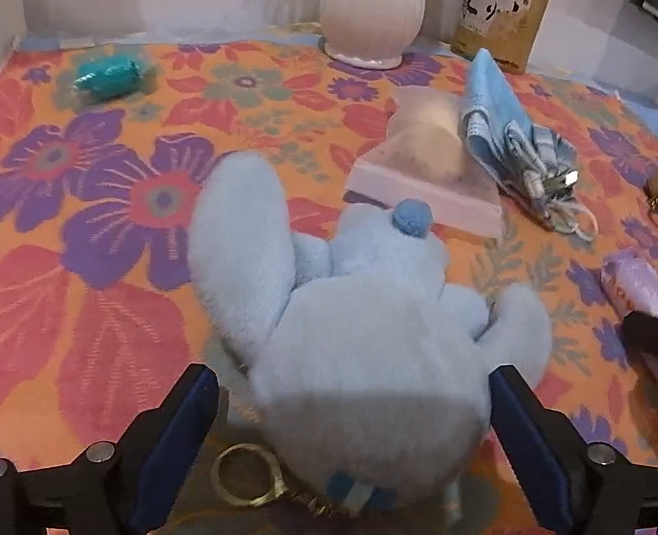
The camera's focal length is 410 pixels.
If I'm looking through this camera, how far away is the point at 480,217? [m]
About 0.208 m.
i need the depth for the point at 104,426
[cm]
Looks like 11.9 cm.
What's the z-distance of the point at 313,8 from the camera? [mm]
Somewhere near 386 mm.
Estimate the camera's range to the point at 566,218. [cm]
Around 22.9 cm.
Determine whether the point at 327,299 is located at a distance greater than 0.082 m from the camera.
yes
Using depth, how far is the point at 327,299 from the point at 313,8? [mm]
My estimate is 402 mm.
